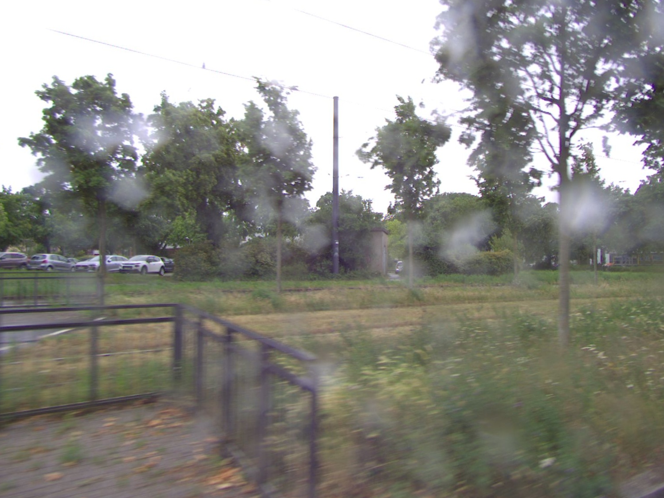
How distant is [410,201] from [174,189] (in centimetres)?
1136

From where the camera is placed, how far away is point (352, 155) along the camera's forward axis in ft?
20.0

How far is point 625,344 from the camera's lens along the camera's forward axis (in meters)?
5.77

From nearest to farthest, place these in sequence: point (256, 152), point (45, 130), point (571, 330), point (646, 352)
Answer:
point (646, 352)
point (571, 330)
point (256, 152)
point (45, 130)

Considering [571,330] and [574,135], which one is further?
[571,330]

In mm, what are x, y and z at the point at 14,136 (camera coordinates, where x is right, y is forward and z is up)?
(-15672, 21595, 5333)

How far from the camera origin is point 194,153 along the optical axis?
71.7 feet

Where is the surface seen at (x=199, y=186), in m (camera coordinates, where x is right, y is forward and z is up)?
(-7.11, 23.40, 3.23)

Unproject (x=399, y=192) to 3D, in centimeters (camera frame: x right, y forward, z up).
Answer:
(261, 1689, 209)

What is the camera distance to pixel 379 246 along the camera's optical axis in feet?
98.4

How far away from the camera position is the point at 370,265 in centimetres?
2983

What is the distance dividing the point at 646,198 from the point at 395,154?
58.6 meters

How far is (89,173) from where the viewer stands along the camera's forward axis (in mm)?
19767

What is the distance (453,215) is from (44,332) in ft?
171

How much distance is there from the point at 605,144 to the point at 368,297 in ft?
30.6

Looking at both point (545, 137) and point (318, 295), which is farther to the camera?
point (318, 295)

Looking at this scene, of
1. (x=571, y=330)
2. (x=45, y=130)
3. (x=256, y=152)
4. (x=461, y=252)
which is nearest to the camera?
(x=571, y=330)

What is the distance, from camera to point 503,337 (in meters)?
6.28

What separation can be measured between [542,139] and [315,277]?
56.9 feet

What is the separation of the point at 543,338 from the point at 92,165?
20.5 m

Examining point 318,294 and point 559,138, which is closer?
point 559,138

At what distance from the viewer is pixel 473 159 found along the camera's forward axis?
18.8ft

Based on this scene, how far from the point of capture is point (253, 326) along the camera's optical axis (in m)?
8.52
